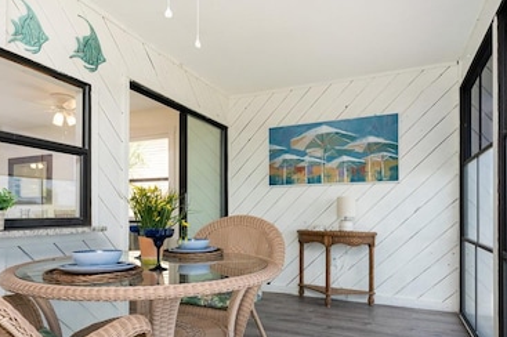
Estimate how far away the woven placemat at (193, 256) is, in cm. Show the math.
Edge pixels: (162, 257), (224, 254)
Real span ≈ 31.0 cm
Apparent span = sqrt((224 - 162)^2 + (257 - 254)^2) = 62 px
Focal length ≈ 370 px
Distance from the camera = focal length * real span / apparent span = 370 * 31.0 / 62 = 185.0 cm
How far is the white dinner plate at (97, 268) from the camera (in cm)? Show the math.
Edge pixels: (56, 269), (136, 267)
Real span ≈ 31.4 cm
Apparent span = sqrt((136 - 56)^2 + (269 - 267)^2) = 80 px
Distance from the camera = focal length * real span / apparent span = 370 * 31.4 / 80 = 145.2 cm
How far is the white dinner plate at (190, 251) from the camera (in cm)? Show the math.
Edge pixels: (166, 250), (220, 249)
Real span ≈ 28.7 cm
Apparent span = sqrt((220 - 166)^2 + (250 - 249)^2) = 54 px
Distance from the camera = focal length * real span / apparent span = 370 * 28.7 / 54 = 196.6 cm
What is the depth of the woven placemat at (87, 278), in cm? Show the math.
Edge pixels: (42, 277), (140, 274)
Real span ≈ 36.2 cm
Apparent span = sqrt((140 - 42)^2 + (277 - 274)^2) = 98 px
Distance from the camera = focal length * real span / apparent span = 370 * 36.2 / 98 = 136.7 cm
